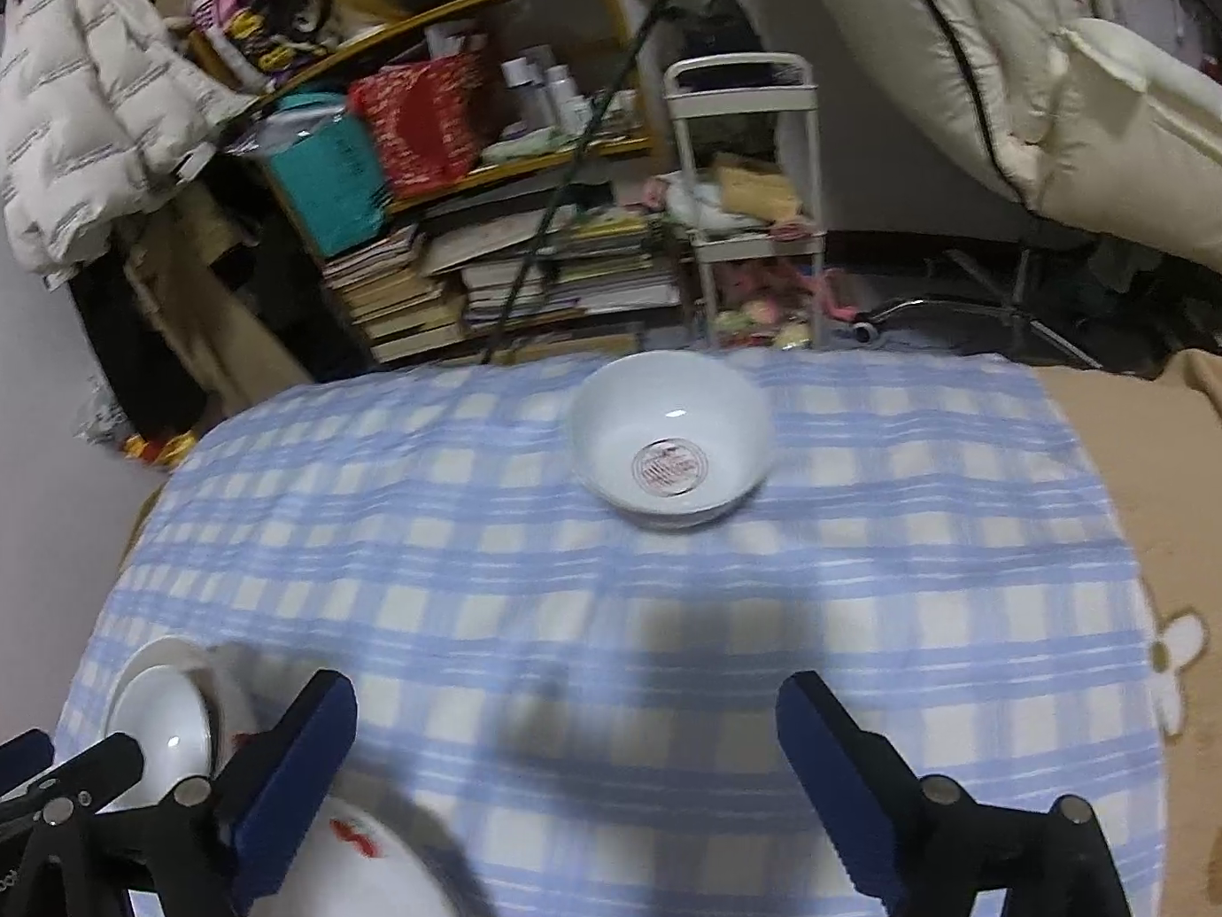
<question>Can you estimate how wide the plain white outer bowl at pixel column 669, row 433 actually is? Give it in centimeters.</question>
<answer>11.2 centimeters</answer>
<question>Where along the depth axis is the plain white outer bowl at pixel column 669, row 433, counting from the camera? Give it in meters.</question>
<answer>0.331 meters</answer>
